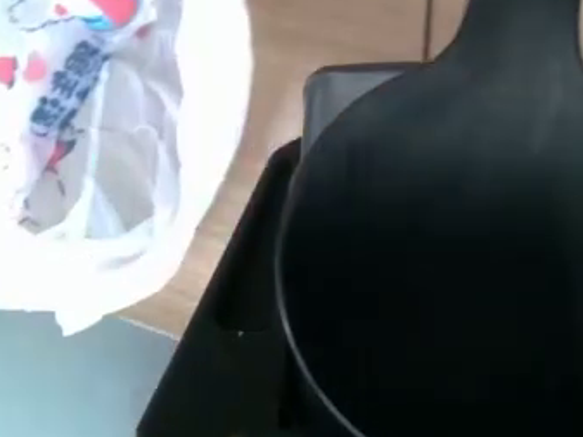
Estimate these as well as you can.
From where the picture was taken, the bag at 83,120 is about 53.3 cm away.
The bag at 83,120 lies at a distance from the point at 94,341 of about 82.6 cm.
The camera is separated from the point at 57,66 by 53.6 cm.
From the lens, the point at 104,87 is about 53.1 cm away.
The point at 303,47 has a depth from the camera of 50.0 cm.
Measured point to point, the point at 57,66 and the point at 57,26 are 3.6 cm apart.
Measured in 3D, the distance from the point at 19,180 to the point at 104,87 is 11.0 cm.
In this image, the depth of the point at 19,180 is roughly 52.1 cm.
